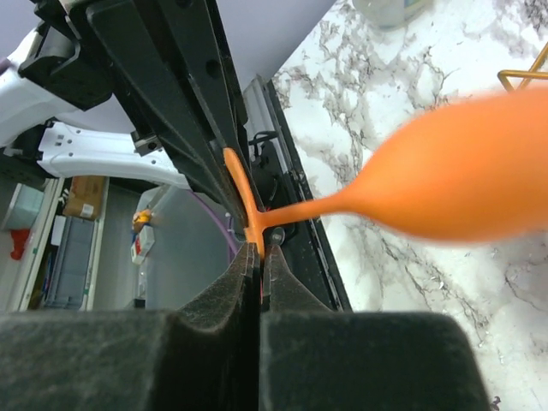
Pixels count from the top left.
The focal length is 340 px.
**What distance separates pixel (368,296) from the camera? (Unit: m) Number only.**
0.355

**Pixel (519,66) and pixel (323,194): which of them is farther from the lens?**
pixel (323,194)

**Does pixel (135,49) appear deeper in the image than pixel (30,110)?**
No.

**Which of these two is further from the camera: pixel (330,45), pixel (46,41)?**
pixel (330,45)

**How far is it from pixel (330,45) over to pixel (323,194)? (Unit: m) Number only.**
0.259

